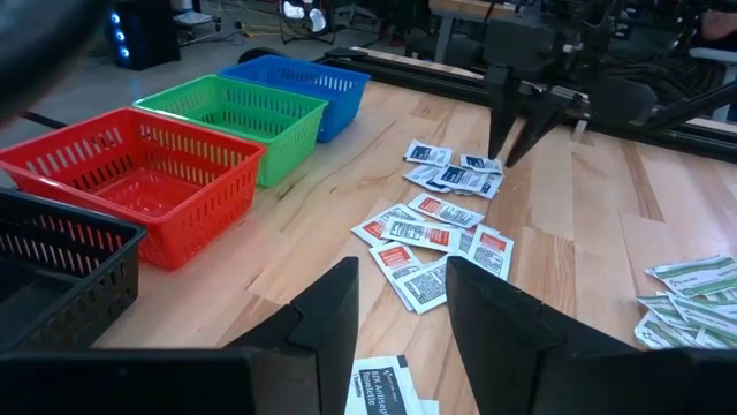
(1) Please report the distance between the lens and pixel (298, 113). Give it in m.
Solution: 0.40 m
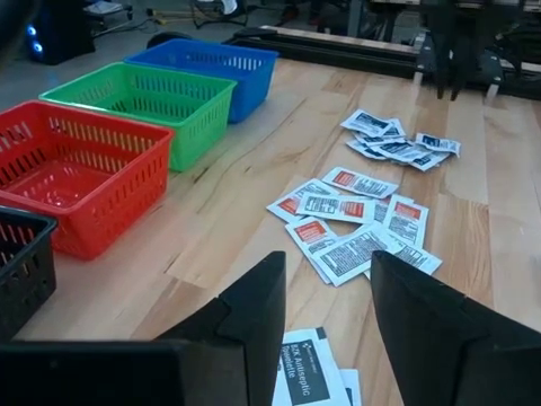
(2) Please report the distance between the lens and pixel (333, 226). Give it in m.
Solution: 0.29 m
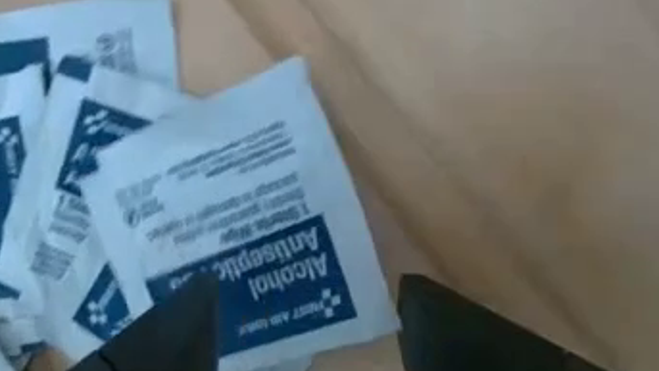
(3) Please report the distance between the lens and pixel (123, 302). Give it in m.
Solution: 0.12 m
